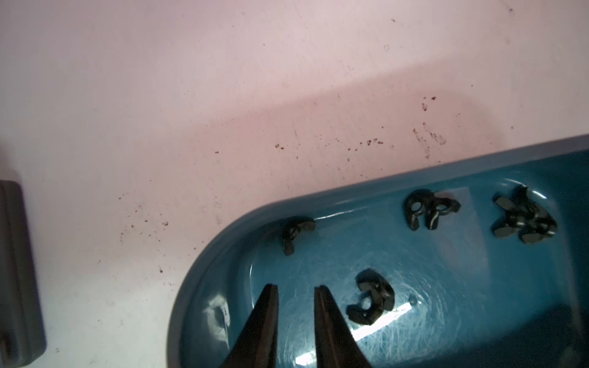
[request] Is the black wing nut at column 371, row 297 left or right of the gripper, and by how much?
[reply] 0.051 m right
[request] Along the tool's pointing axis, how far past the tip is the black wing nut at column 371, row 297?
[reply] Around 0.027 m
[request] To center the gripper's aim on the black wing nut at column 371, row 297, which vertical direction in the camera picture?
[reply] Down
